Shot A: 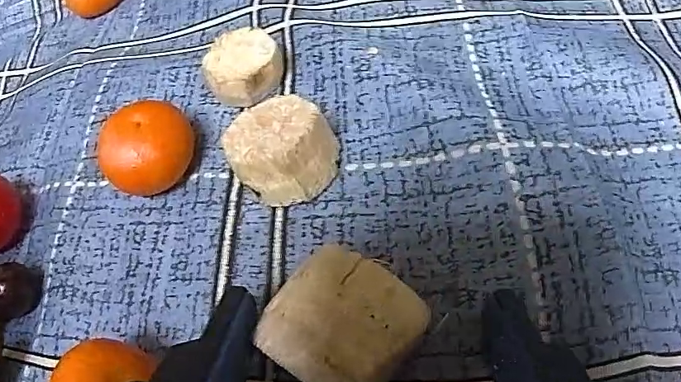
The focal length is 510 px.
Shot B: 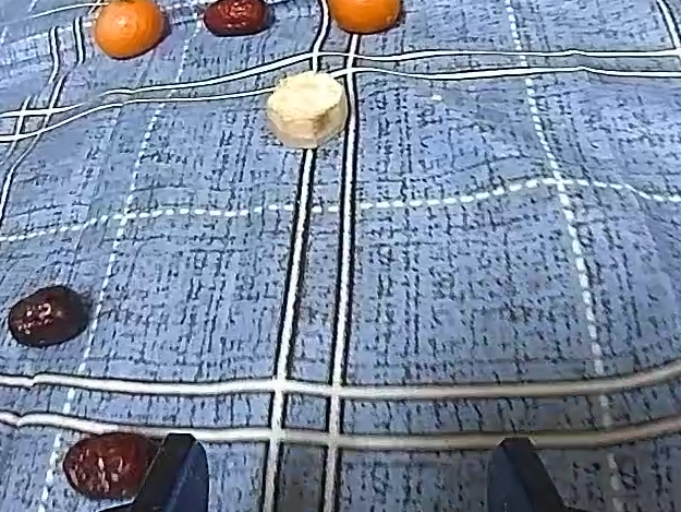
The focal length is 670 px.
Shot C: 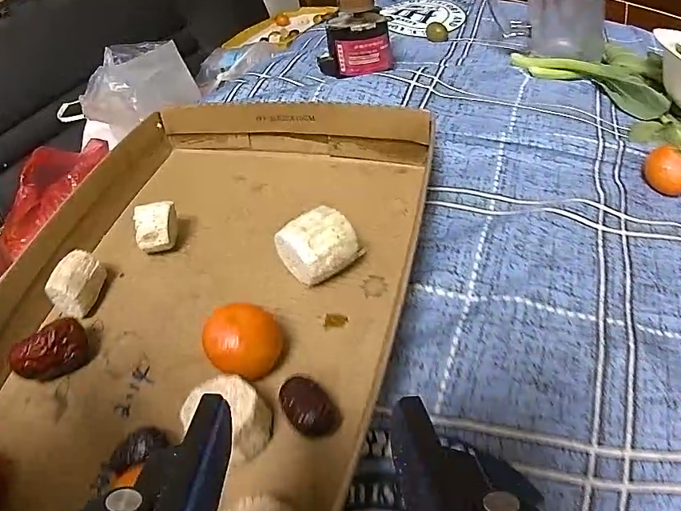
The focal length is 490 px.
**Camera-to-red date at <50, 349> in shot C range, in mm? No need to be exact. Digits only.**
215

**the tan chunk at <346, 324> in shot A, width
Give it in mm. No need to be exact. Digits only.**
31

